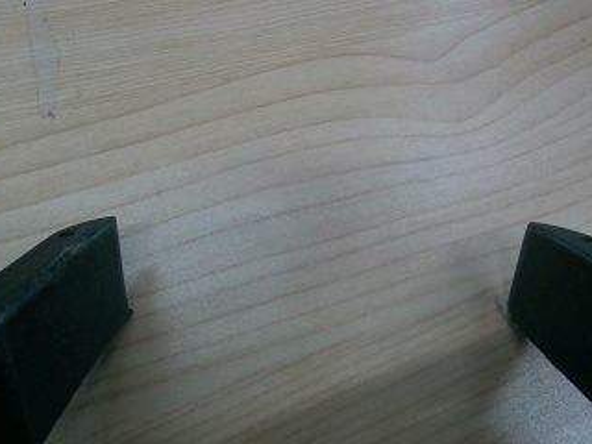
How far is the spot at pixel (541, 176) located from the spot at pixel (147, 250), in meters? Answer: 0.114 meters
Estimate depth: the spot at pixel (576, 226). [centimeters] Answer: 11.4 centimeters
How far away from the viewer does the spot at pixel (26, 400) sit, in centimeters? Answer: 5.7 centimeters
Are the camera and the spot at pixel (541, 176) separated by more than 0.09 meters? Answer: Yes
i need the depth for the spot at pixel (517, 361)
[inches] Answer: 3.8 inches
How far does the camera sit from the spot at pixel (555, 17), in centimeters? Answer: 14.9 centimeters
